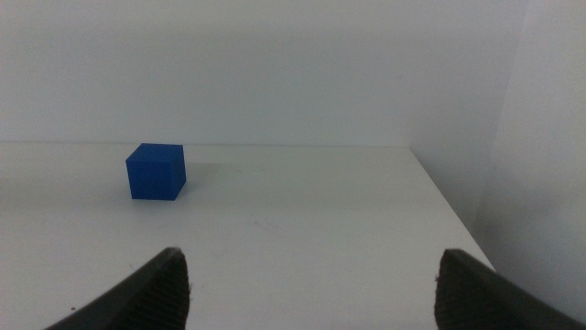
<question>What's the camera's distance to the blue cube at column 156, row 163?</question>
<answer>0.476 m.</answer>
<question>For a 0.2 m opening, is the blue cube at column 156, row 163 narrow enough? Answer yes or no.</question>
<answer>Yes</answer>
